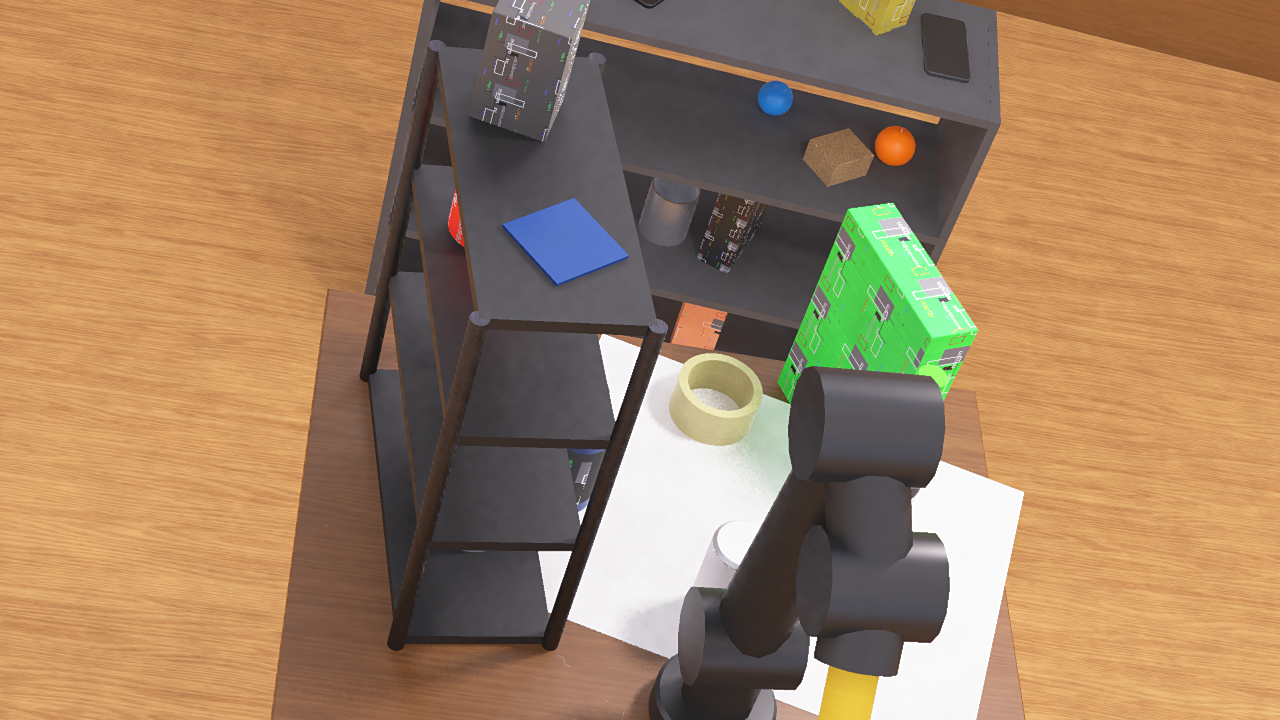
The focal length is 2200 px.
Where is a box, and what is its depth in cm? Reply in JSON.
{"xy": [527, 64], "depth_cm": 195.8}
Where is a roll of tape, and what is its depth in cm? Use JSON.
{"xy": [723, 381], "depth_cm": 249.5}
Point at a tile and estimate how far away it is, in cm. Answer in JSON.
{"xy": [565, 241], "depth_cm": 192.5}
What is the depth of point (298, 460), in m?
3.529
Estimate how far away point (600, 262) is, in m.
1.917
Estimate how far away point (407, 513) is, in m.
2.266
